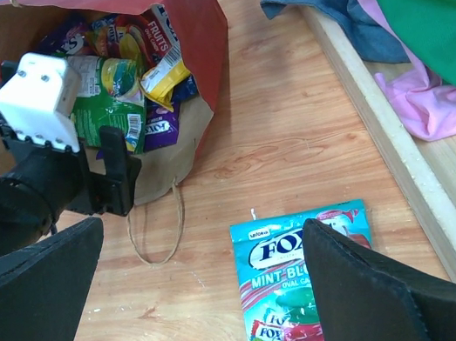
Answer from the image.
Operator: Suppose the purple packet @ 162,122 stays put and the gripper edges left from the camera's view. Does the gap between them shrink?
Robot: yes
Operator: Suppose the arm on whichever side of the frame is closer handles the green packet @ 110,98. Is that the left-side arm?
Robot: yes
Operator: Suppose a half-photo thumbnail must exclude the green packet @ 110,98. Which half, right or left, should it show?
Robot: right
